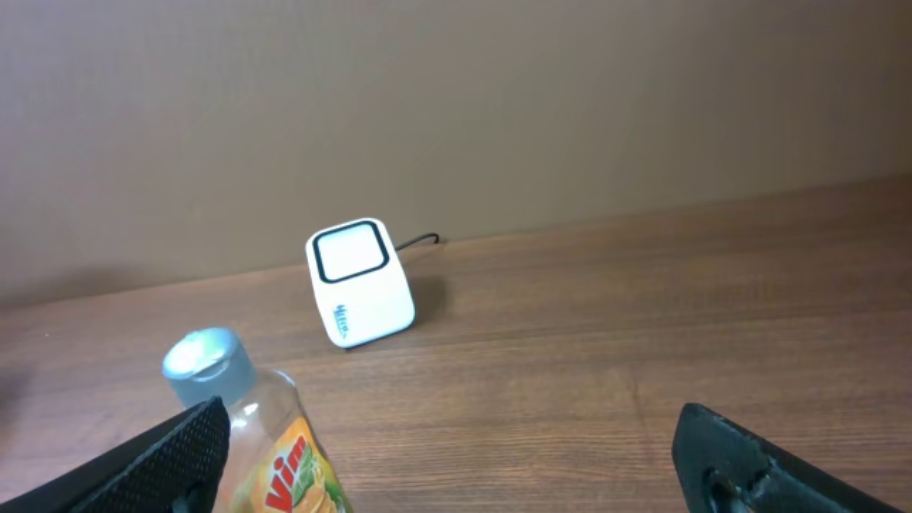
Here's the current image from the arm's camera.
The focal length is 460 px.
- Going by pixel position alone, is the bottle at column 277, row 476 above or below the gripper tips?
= below
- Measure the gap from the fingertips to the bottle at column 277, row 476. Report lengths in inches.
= 5.9
